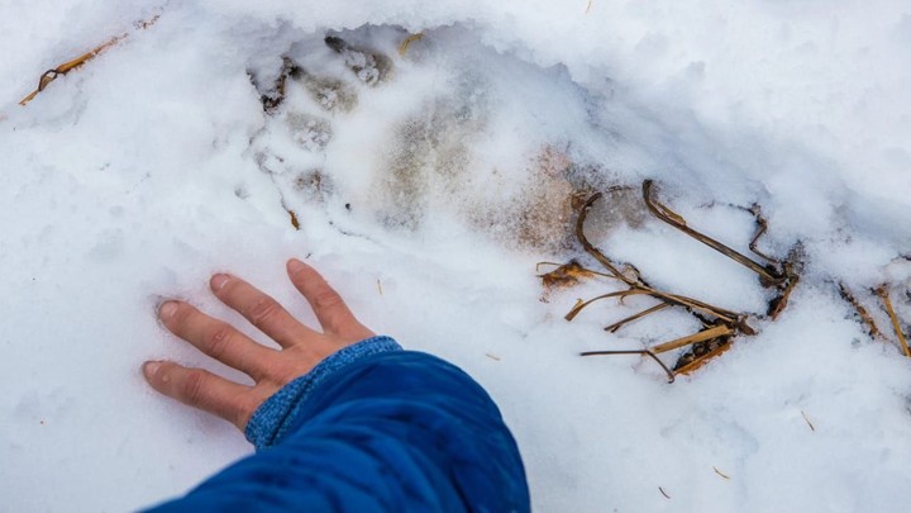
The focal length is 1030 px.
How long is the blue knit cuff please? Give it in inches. 3.5
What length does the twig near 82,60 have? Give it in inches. 3.7
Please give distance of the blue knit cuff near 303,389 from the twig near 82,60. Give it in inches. 9.0
